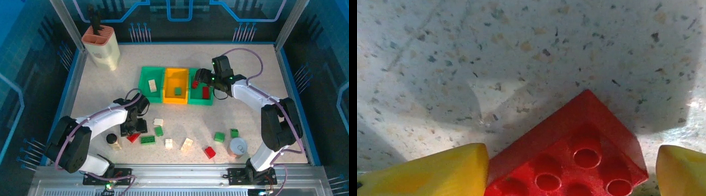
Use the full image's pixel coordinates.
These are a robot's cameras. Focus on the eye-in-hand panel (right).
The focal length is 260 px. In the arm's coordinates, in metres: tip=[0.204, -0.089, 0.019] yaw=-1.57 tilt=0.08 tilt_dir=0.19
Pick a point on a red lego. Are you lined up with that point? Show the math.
Red lego: pixel (568, 170)
Spot straight below the gripper: (571, 158)
Error right in the image ≈ 0.000 m
Error up in the image ≈ 0.003 m
Image right, in the arm's axes = (cos(yaw), sin(yaw)) = (cos(-1.57), sin(-1.57)) = (0.001, -1.000)
Image up, in the arm's axes = (-sin(yaw), cos(yaw)) = (1.000, 0.001)
Move = error right × image right + error up × image up = 0.000 × (0.001, -1.000) + 0.003 × (1.000, 0.001) = (0.003, 0.000) m
Target = tip + move = (0.204, -0.089) + (0.003, 0.000) = (0.207, -0.089) m
Length of the move = √(0.003² + 0.000²) = 0.003 m
Lined up (within 0.02 m)? 0.003 < 0.02, so yes
